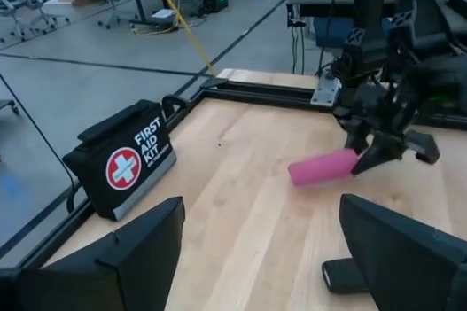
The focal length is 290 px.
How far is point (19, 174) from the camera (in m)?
2.050
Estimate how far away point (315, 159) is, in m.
0.466
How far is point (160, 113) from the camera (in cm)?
50.1
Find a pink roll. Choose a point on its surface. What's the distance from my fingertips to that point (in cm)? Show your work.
Where the fingertips would meet: pixel (262, 204), depth ≈ 11.0 cm
Pink roll: pixel (327, 167), depth ≈ 45.4 cm
Forward = object depth − fingertip depth = 45.4 − 11.0 = 34.4 cm
Right of the fingertips ≈ 13.4 cm
Down from the fingertips ≈ 0.2 cm
Total distance = √(forward² + right² + down²) = √(34.4² + 13.4² + 0.2²) = 36.9 cm
